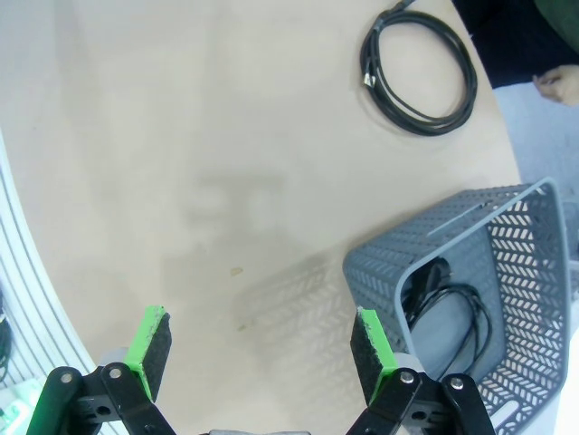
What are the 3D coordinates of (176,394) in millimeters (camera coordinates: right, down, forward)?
(-123, 185, 311)

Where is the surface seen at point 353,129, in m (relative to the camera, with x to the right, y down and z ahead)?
(0.067, -0.100, 0.331)

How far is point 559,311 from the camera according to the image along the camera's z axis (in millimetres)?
287

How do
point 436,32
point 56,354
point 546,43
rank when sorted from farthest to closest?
point 546,43 → point 436,32 → point 56,354

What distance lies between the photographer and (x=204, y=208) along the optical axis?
30.5 cm

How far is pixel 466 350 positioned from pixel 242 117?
0.407m

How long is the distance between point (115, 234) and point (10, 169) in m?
0.150

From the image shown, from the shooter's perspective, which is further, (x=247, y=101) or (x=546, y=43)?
(x=546, y=43)

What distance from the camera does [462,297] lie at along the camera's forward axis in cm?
37.4

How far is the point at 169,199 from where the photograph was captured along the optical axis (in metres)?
0.298

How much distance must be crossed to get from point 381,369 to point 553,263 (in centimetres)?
32.9

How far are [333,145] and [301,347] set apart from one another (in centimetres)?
21.5

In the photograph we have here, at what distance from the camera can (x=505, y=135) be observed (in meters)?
0.378

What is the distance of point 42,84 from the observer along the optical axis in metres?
0.257

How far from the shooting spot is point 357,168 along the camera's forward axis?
33.5cm

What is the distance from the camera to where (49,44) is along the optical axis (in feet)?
0.830

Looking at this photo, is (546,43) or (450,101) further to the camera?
(546,43)

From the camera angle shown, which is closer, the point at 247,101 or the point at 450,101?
the point at 247,101

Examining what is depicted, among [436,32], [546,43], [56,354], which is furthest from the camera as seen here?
[546,43]

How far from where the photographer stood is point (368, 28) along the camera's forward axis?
0.327m

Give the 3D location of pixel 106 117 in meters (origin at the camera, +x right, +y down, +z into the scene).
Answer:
(-0.181, -0.105, 0.278)

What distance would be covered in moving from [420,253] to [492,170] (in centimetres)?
24.1

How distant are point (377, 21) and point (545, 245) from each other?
0.315 m
